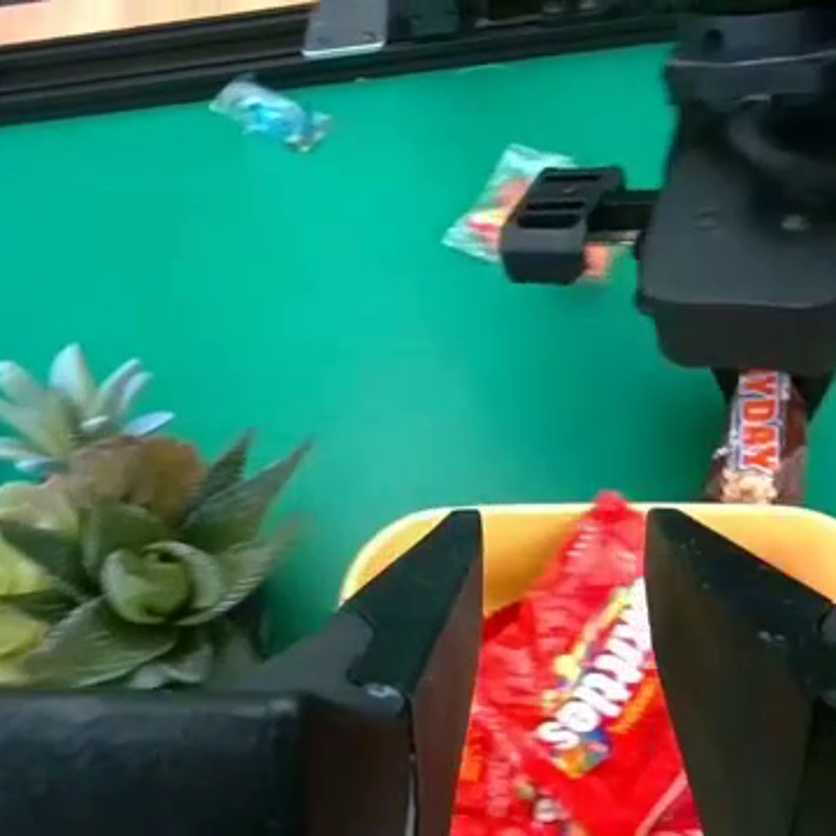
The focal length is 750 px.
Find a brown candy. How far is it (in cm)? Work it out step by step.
Location: (755, 477)
Edge pixels: (727, 434), (803, 441)
Size in pixels = sqrt((803 - 727)^2 + (441 - 434)^2) = 76 px
Actual size ≈ 2.7 cm
Depth = focal length * actual size / size in pixels = 750 * 2.7 / 76 = 26.6 cm
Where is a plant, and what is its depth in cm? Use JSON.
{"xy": [68, 414], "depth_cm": 22.6}
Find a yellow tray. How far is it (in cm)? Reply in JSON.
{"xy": [818, 549], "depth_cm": 21.7}
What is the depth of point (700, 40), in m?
0.19
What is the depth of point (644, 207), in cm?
24.4
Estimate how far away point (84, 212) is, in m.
0.43
